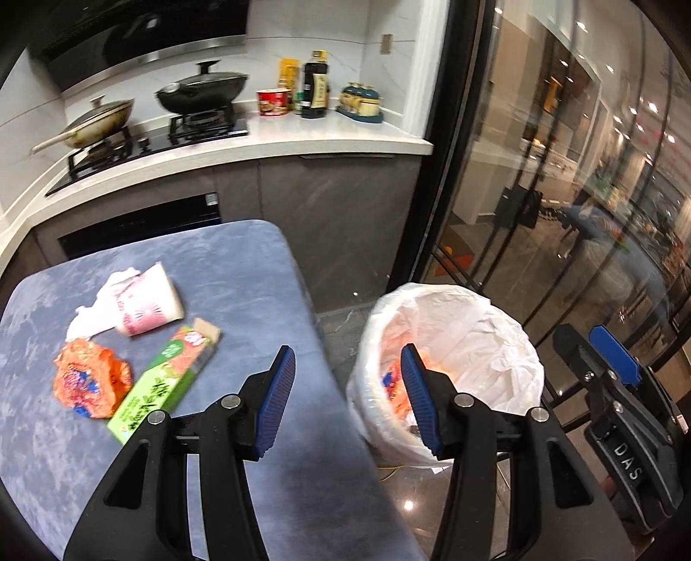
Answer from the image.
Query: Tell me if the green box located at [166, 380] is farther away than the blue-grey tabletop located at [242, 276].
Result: No.
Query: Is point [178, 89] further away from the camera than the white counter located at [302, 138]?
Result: No.
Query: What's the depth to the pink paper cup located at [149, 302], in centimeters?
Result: 23.7 cm.
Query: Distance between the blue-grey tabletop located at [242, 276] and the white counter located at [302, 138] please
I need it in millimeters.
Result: 451 mm
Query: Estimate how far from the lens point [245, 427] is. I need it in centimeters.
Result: The camera is 6.6 cm from point [245, 427].
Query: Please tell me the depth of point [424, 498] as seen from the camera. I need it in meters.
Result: Its depth is about 0.672 m.
